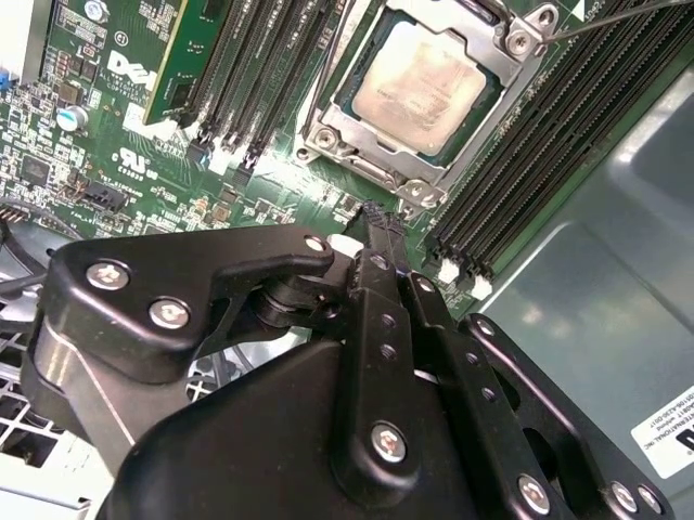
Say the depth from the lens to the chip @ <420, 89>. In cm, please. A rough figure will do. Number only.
17
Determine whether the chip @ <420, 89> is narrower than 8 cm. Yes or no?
yes
